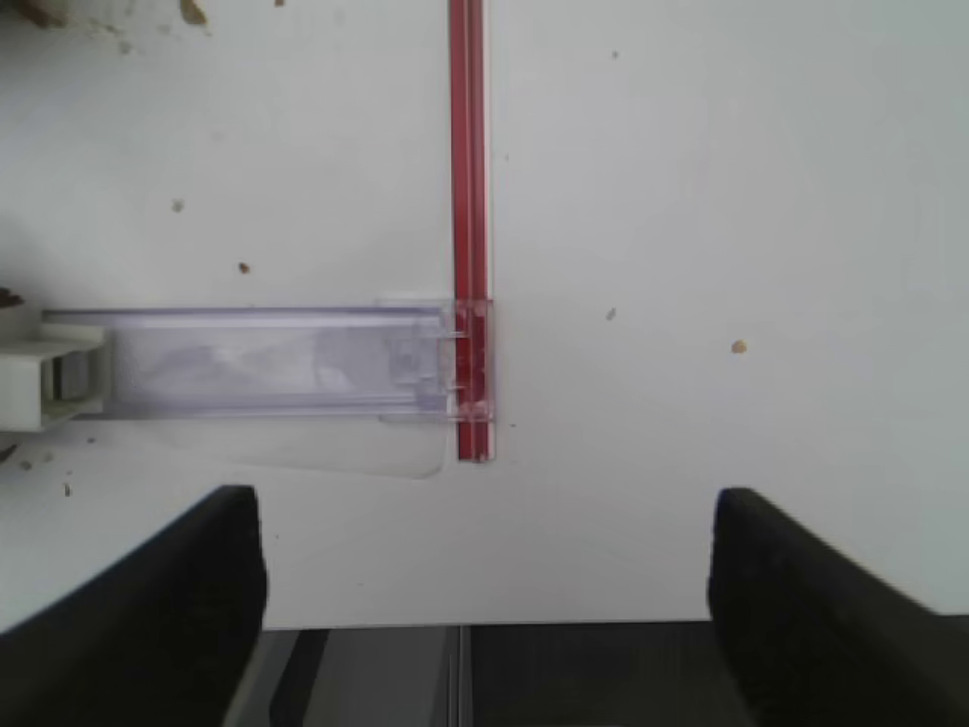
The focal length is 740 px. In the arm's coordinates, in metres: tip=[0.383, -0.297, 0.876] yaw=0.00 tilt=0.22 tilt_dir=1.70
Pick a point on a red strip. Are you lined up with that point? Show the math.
Red strip: at (470, 190)
Spot straight below the gripper: (495, 386)
Gap right in the picture ≈ -0.008 m
Gap up in the picture ≈ 0.061 m
Picture right, in the arm's axes = (cos(yaw), sin(yaw)) = (cos(0.00), sin(0.00)) = (1.000, 0.000)
Picture up, in the arm's axes = (-sin(yaw), cos(yaw)) = (0.000, 1.000)
Move = gap right * picture right + gap up * picture up = -0.008 * (1.000, 0.000) + 0.061 * (0.000, 1.000) = (-0.008, 0.061) m
Goal = tip + move = (0.383, -0.297) + (-0.008, 0.061) = (0.375, -0.236) m
Length of the move = sqrt((-0.008)^2 + 0.061^2) = 0.062 m
Lined up (within 0.02 m)? 0.062 >= 0.02, so no
